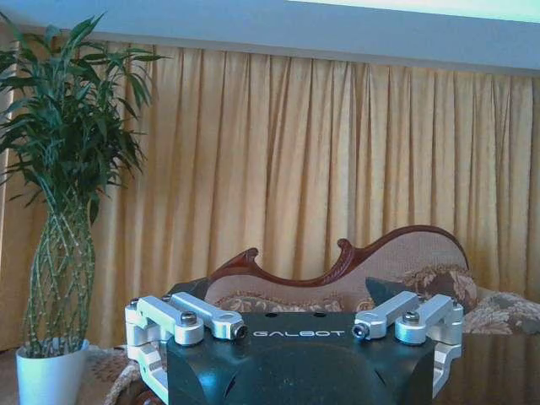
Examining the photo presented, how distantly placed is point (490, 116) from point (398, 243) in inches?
61.94

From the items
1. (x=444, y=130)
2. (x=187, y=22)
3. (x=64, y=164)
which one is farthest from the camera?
(x=444, y=130)

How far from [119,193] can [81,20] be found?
1.16 metres

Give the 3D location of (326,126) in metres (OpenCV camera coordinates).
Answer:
(0.437, -0.635, 2.606)

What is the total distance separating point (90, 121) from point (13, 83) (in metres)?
0.39

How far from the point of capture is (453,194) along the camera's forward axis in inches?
105.66

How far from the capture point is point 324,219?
256.2 cm

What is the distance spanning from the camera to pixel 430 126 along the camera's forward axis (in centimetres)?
270.1

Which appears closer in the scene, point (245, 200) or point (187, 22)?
point (187, 22)

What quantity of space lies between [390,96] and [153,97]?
6.117 ft

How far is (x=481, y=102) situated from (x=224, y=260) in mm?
2487

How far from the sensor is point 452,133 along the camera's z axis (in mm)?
2705

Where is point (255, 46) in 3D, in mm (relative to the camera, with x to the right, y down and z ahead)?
(-118, -1186, 2447)

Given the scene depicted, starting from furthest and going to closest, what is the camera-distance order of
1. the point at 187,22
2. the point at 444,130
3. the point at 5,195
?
the point at 444,130 → the point at 5,195 → the point at 187,22

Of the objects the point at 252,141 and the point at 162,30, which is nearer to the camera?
the point at 162,30

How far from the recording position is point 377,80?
8.740 ft

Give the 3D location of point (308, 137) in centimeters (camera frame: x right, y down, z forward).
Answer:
(29.2, -54.4, 261.5)

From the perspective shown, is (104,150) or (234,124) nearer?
(104,150)

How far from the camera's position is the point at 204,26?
2.13m

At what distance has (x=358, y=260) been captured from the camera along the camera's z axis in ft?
6.79

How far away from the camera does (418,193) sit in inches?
105.68

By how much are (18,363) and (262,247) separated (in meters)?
1.55

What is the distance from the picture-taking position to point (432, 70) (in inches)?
107.12
